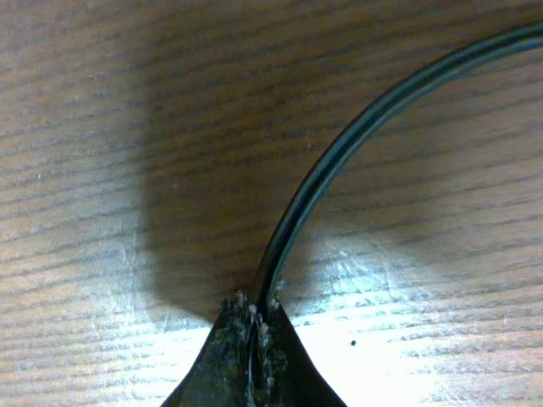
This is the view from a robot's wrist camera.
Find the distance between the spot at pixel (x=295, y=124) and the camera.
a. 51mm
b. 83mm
b. 83mm
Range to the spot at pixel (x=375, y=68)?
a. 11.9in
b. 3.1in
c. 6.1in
b. 3.1in
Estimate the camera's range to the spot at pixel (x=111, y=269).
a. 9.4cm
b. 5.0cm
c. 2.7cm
a. 9.4cm
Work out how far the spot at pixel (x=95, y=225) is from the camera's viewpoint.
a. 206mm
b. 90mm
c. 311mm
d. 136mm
b. 90mm
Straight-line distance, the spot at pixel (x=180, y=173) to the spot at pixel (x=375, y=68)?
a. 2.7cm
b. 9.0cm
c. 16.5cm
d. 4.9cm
d. 4.9cm
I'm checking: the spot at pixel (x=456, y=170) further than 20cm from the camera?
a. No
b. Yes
a. No
